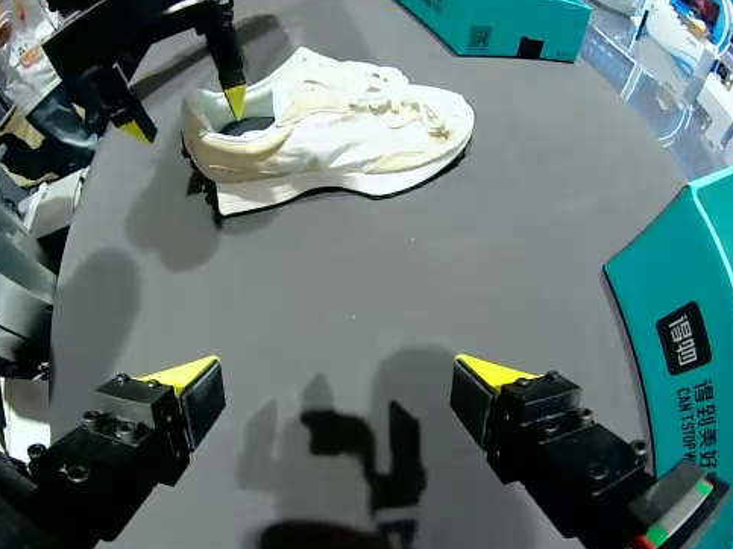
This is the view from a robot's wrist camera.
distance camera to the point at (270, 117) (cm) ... 28.3
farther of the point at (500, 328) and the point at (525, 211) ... point at (525, 211)
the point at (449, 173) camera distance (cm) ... 32.0
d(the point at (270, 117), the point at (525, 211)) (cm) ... 27.8
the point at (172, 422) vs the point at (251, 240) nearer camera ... point at (172, 422)
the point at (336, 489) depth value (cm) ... 20.1
